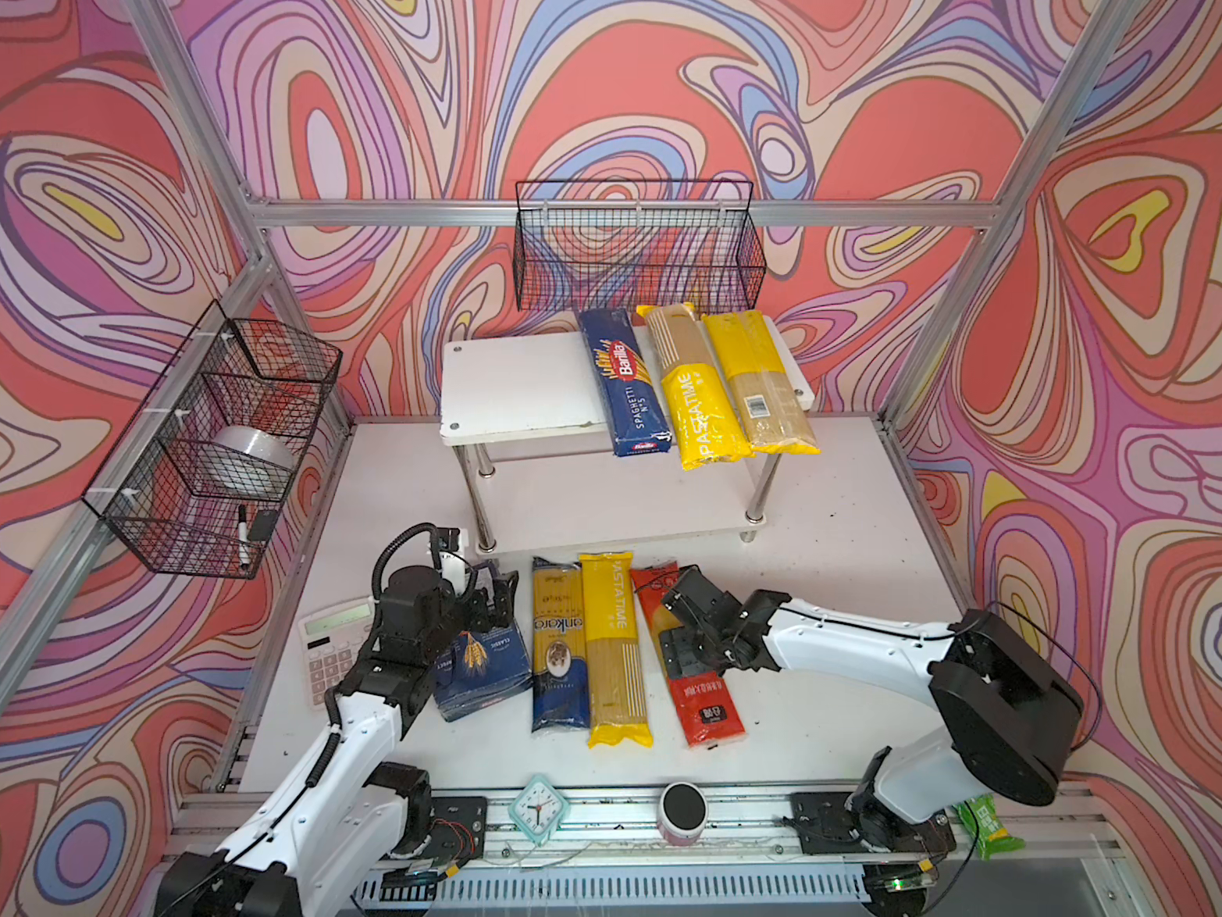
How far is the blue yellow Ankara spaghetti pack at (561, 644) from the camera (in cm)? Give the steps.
Real span ≈ 26.5 cm
Edges: (561, 561), (561, 726)
Span in pixels = 726 − 561 = 165 px
Focal length ≈ 570 px
Distance from the camera = focal length × real span ÷ span in pixels = 570 × 26.5 ÷ 165 = 91.5 cm
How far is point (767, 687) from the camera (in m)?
0.871
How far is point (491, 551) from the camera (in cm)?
94.9
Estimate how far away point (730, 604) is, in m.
0.703
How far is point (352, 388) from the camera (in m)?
1.204
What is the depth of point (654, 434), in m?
0.686
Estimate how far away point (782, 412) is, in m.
0.723
